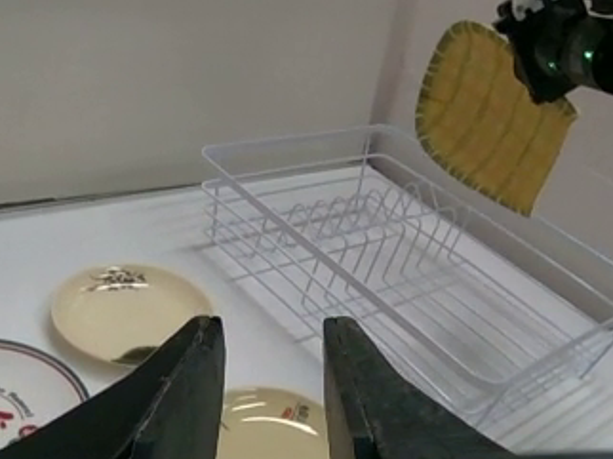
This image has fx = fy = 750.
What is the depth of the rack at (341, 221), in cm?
92.6
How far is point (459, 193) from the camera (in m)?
1.089
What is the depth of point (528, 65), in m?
0.654
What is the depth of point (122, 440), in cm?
8.4
